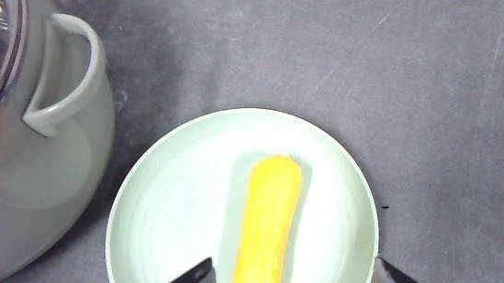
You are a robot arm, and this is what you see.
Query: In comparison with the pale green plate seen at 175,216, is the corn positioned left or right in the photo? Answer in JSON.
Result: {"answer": "right"}
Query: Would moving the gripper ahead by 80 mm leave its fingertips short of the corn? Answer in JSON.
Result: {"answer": true}
